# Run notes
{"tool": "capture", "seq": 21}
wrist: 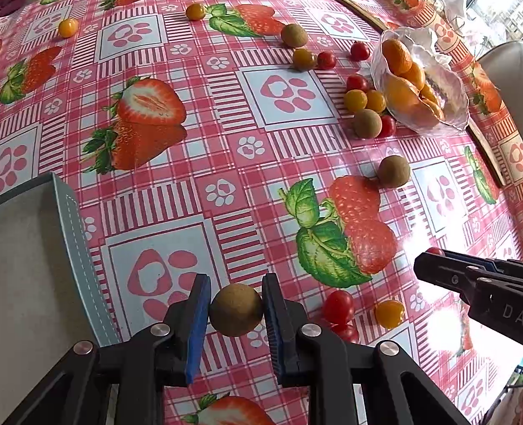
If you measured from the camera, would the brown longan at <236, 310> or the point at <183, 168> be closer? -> The brown longan at <236, 310>.
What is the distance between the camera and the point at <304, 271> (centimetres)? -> About 16.4 centimeters.
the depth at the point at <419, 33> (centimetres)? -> About 24.2 centimeters.
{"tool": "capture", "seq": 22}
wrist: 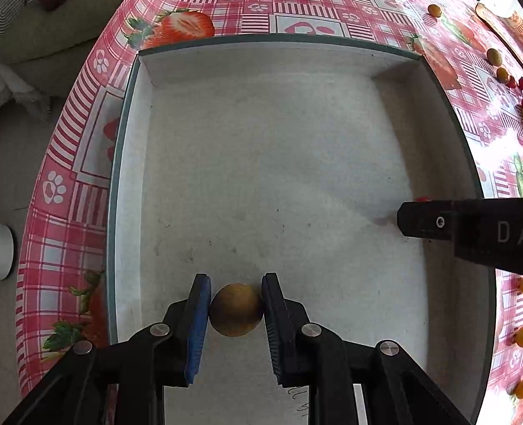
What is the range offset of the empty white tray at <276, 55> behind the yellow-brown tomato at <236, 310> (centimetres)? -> About 4.6 centimeters.
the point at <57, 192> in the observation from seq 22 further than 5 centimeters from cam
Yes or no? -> Yes.
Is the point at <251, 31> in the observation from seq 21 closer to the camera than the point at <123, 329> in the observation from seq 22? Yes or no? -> No.
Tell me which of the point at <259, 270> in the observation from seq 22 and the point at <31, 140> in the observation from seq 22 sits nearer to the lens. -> The point at <259, 270> in the observation from seq 22.
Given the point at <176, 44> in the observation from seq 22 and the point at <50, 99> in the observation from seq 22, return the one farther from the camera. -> The point at <50, 99> in the observation from seq 22.
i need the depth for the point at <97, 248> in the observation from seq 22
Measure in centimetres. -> About 13.0 centimeters.
